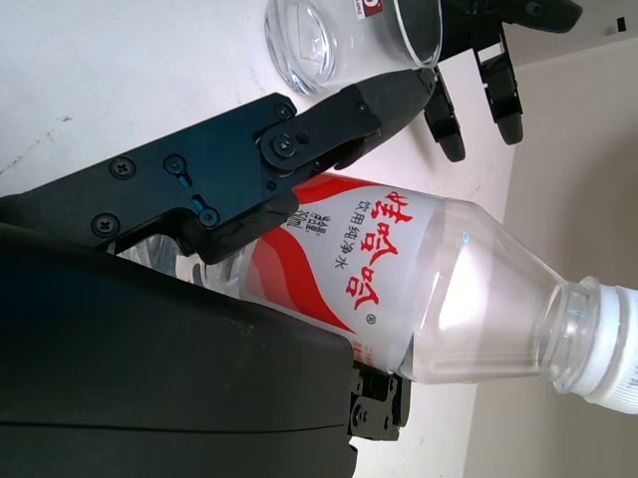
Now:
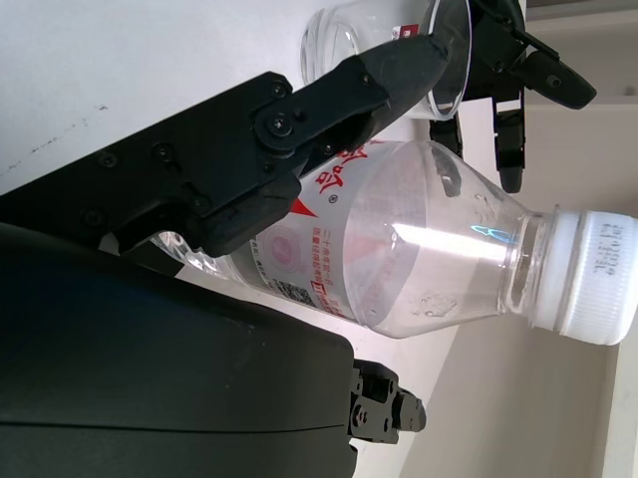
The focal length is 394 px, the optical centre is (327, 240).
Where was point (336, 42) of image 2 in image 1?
[300, 22]
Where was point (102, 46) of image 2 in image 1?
[51, 54]
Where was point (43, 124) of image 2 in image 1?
[4, 144]
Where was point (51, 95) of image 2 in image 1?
[6, 111]
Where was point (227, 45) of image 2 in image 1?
[186, 39]
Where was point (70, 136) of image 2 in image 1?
[36, 153]
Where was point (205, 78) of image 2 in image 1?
[170, 75]
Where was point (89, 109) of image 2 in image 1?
[51, 121]
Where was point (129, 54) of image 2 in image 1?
[82, 59]
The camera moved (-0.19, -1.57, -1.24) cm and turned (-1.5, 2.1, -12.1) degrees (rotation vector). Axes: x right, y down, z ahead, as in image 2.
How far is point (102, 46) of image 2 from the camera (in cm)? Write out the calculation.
Same point in image 1: (51, 54)
Lens distortion: small
With the camera's turn undone = (51, 54) rotated by (1.5, -2.1, 12.1) degrees = (73, -21)
Shift in y = -21 - 46 = -67 px
Pixels from centre = -21 - 240 = -261 px
Depth = (focal length * move down - pixels from centre * move ahead) / shift = (394 * (-1.57) - (-261) * (-1.24)) / (-67) = (-618.58 - 323.64) / (-67) = -942.22 / (-67) = 14.1 cm
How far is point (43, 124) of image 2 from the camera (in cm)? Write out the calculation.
Same point in image 1: (4, 144)
Lens distortion: small
With the camera's turn undone = (4, 144) rotated by (1.5, -2.1, 12.1) degrees = (6, 60)
Shift in y = 60 - 124 = -64 px
Pixels from centre = 60 - 240 = -180 px
Depth = (focal length * move down - pixels from centre * move ahead) / shift = (394 * (-1.57) - (-180) * (-1.24)) / (-64) = (-618.58 - 223.2) / (-64) = -841.78 / (-64) = 13.2 cm
